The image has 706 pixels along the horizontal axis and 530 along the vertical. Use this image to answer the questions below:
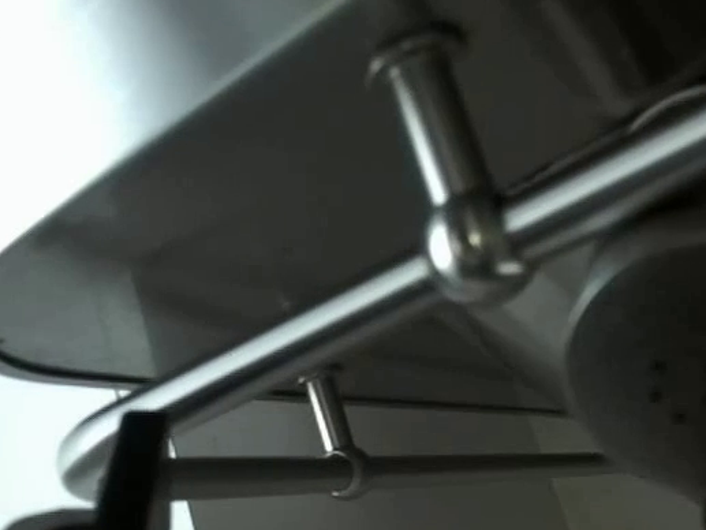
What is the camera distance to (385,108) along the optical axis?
15.6 centimetres

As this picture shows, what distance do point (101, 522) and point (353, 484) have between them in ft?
0.53

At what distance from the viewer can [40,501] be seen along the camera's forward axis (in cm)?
37.7

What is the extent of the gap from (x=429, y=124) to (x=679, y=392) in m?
0.05

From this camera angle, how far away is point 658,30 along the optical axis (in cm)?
16.2

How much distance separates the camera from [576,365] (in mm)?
123

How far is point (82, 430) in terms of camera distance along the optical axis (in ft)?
0.56

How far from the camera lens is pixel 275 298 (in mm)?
218

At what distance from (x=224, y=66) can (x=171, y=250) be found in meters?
0.05

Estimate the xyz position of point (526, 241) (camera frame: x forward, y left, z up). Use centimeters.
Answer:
(12.8, -2.1, 0.3)

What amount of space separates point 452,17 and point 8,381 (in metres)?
0.31

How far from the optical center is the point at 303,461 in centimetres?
25.9

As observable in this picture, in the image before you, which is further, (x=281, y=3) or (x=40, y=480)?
(x=40, y=480)

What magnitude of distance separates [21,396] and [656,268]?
1.068 ft

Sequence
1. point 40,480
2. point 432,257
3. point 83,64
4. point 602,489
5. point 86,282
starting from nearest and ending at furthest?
point 432,257 → point 83,64 → point 86,282 → point 40,480 → point 602,489

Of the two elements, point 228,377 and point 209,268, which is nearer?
point 228,377

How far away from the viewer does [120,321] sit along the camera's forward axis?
204 mm

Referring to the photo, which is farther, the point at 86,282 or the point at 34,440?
the point at 34,440

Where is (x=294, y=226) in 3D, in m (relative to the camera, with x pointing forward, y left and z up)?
(0.186, 0.011, 0.007)

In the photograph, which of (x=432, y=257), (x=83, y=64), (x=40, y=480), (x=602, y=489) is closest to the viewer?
(x=432, y=257)

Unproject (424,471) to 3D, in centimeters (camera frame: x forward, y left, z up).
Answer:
(31.3, -2.2, -6.5)

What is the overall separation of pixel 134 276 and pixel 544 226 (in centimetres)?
8.7

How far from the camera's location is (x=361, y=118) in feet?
0.51
